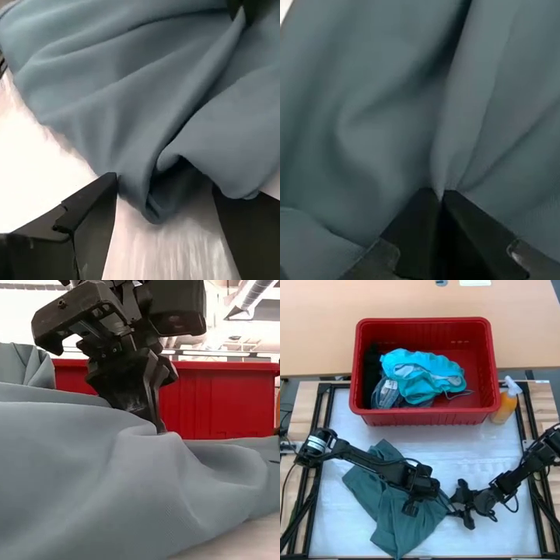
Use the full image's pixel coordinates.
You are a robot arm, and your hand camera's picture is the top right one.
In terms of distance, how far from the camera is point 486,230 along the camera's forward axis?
7.9 cm

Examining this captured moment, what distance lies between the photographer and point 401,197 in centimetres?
11.5

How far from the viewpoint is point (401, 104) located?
0.122m

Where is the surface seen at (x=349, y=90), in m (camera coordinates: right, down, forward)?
(-0.023, -0.016, 0.119)

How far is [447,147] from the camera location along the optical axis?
0.115 meters

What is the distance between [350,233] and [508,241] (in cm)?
5.9

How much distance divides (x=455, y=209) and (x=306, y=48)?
0.068 meters

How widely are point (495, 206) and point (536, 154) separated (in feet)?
0.069

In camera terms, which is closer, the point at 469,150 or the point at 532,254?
the point at 532,254

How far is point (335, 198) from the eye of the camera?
0.118 m

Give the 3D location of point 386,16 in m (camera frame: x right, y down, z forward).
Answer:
(-0.011, -0.040, 0.122)

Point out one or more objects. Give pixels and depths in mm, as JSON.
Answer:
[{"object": "grey-green garment", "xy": [440, 169], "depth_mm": 113}]

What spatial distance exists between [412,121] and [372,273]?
0.216ft

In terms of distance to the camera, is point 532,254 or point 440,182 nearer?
point 532,254

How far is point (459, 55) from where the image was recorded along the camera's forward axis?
12.0 centimetres

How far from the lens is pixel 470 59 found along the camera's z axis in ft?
0.392

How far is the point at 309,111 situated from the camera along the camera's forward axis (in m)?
0.119
